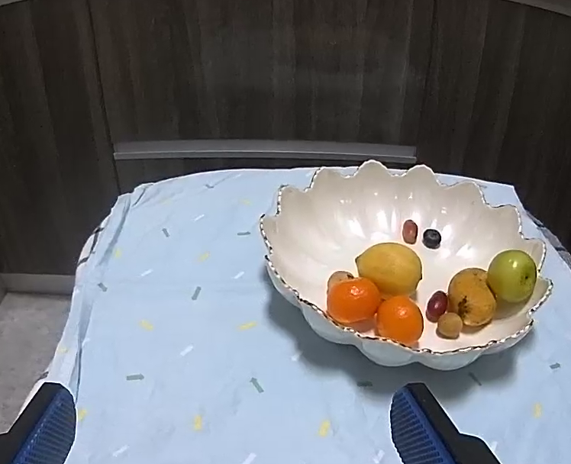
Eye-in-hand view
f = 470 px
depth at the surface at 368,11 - 71.0 cm.
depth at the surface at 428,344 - 39.5 cm.
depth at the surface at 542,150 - 85.1 cm.
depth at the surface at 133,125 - 82.3 cm.
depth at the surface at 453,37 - 73.0 cm.
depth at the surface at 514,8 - 69.0 cm.
